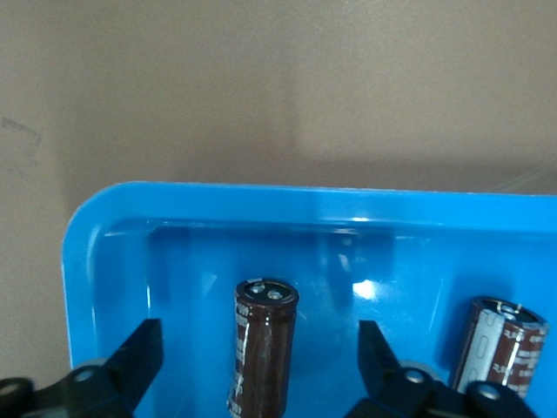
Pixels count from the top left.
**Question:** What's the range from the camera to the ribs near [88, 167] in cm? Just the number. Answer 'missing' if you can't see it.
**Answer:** missing

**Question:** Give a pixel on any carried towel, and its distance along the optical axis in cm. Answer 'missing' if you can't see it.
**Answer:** missing

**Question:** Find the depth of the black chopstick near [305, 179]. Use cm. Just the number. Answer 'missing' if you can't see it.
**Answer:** missing

